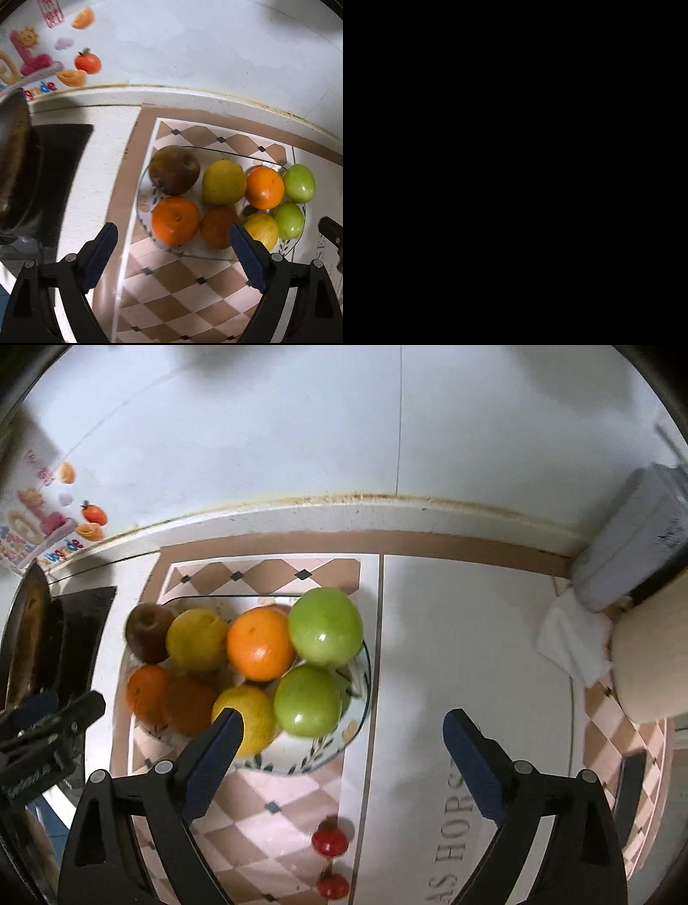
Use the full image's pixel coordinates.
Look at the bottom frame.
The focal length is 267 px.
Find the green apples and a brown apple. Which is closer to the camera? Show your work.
Green apples: at (307, 701), depth ≈ 18.1 cm
Brown apple: at (146, 632), depth ≈ 20.8 cm
Comparison: 18.1 < 20.8
Closer to the camera: green apples
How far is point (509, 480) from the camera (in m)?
0.195
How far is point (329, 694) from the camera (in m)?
0.186
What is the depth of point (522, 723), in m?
0.207
